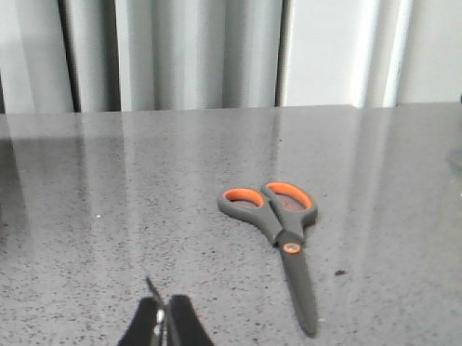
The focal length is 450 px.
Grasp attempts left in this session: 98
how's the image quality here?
A bit soft and low-res
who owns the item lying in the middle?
Can't tell who owns it from a photo.
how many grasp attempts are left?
There are 98 grasp attempts left.
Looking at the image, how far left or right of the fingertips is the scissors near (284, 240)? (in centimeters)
The left/right displacement of the scissors near (284, 240) relative to the tool tip is 8.3 cm right.
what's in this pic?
A pair of scissors with grey and orange handles lying on a speckled grey surface, with white vertical panels behind and dark gripper tips at the bottom.
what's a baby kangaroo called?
A joey
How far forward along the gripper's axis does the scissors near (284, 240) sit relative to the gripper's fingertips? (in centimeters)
Moving straight along its axis, the tool tip reaches the level of the scissors near (284, 240) after 18.8 cm.
